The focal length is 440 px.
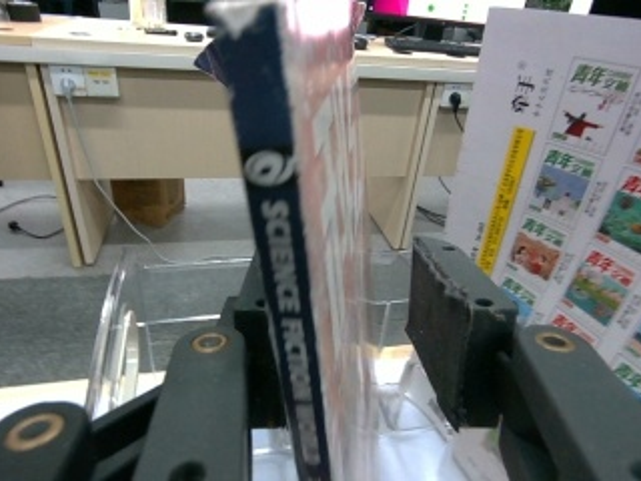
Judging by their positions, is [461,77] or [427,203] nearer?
[461,77]

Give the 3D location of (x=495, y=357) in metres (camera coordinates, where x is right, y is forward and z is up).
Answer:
(0.031, 0.076, -0.021)

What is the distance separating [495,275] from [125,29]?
1.523 meters

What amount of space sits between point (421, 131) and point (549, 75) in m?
1.415

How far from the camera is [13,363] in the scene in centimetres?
112.1

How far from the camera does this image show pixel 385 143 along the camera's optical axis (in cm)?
155.2

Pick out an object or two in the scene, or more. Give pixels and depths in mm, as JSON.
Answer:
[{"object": "upright magazine", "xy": [297, 231], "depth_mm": 48}]

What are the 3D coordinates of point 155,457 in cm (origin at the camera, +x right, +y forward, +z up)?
(-1.9, 4.9, -2.5)

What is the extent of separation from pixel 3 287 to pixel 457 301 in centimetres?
166.3

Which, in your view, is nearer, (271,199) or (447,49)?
(271,199)

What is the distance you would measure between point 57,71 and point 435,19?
132.1cm

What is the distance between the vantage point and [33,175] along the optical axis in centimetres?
131.7

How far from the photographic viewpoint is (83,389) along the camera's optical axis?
1.055ft

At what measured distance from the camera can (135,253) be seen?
5.290 ft

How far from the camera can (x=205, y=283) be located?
0.824 feet

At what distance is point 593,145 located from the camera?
0.180 metres

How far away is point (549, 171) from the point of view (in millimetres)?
198

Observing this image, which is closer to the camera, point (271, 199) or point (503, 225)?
point (271, 199)
